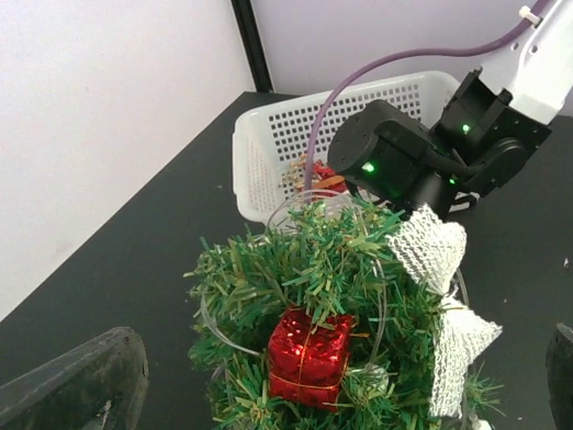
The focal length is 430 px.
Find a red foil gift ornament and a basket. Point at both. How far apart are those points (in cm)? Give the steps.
Red foil gift ornament: pixel (307, 355), depth ≈ 19.9 cm
Basket: pixel (271, 133), depth ≈ 69.4 cm
Gap in the image plane ≈ 21.0 cm
Depth gap = 69.4 - 19.9 = 49.5 cm
Distance = √(gap in the image plane² + depth gap²) = √(21.0² + 49.5²) = 53.8 cm
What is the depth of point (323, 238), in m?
0.220
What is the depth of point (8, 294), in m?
0.566
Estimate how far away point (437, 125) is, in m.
0.400
